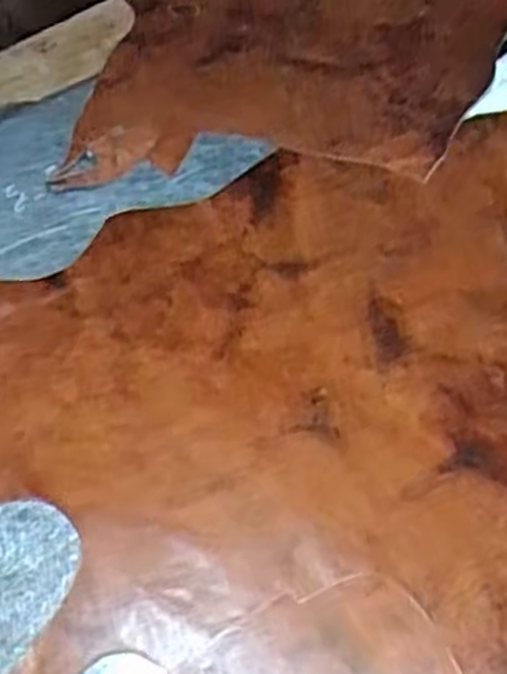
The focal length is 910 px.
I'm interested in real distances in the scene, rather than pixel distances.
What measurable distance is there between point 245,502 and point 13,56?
48.3cm

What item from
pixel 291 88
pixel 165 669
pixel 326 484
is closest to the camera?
pixel 165 669

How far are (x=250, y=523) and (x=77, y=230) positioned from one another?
26.6 centimetres

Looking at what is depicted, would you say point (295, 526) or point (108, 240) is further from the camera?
point (108, 240)

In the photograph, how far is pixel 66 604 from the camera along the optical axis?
45.6 centimetres

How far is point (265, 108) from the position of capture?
0.711 m

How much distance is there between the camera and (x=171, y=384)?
1.756ft

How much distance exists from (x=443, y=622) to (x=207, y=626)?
0.371 ft

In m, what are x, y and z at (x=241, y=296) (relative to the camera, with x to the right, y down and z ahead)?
(-0.008, -0.026, 0.588)

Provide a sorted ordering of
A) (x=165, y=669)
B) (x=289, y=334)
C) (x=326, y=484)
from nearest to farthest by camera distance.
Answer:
(x=165, y=669)
(x=326, y=484)
(x=289, y=334)

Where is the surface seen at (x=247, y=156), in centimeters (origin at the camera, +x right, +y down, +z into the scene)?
(-0.5, -13.4, 67.9)

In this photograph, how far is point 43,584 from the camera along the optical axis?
46.4cm

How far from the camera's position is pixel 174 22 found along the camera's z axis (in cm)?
78.2

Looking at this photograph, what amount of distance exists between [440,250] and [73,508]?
0.948 ft

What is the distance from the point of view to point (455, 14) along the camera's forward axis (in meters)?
0.772

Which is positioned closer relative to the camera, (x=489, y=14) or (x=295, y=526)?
(x=295, y=526)

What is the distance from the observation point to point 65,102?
730 mm

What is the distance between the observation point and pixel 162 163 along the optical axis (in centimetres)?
67.9

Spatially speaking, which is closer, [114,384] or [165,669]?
[165,669]

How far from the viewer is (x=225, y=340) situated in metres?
0.561

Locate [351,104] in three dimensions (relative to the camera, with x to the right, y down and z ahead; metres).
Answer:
(0.072, -0.173, 0.688)

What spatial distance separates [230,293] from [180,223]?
0.255 ft

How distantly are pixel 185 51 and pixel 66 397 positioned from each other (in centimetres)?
35.5
